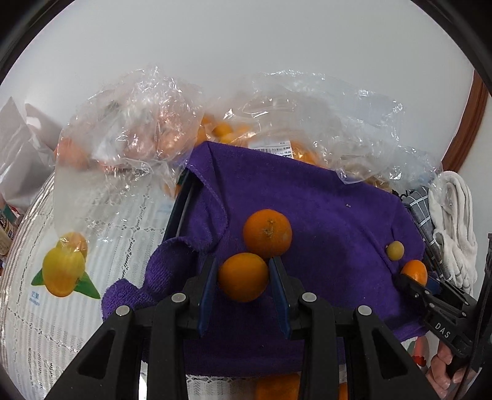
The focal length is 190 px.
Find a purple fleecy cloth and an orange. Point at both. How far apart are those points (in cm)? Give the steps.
Purple fleecy cloth: at (344, 227), depth ≈ 20.7 cm
Orange: at (243, 275), depth ≈ 10.4 cm
Difference across the image ≈ 12.5 cm
Depth difference = 20.7 - 10.4 = 10.3 cm
Total distance = sqrt(difference across the image^2 + depth difference^2) = sqrt(12.5^2 + 10.3^2) = 16.2 cm
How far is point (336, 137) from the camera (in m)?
0.24
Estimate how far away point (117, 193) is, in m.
0.17
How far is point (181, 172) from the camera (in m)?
0.16
